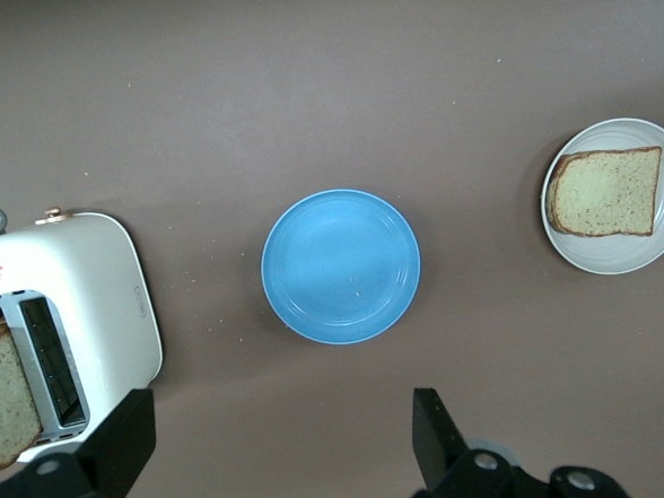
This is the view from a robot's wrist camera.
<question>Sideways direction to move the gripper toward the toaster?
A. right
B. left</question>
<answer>B</answer>
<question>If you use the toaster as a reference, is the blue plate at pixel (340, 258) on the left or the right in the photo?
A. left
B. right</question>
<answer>B</answer>
